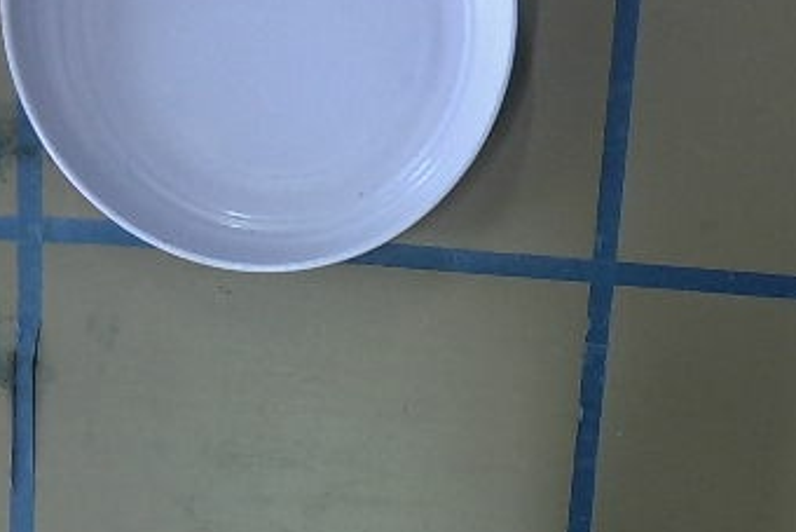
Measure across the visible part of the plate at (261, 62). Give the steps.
Physical span ≈ 19.2 cm
Edge pixels: (12, 72), (509, 72)
Apparent span = 509 - 12 = 497 px
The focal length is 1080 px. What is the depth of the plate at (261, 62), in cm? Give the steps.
Depth = focal length · physical span / apparent span = 1080 · 19.2 / 497 = 41.7 cm
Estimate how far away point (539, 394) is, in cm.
46.1
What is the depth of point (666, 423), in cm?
46.3
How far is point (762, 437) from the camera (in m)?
0.463
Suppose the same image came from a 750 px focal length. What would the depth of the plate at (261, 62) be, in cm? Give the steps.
Depth = focal length · physical span / apparent span = 750 · 19.2 / 497 = 29.0 cm
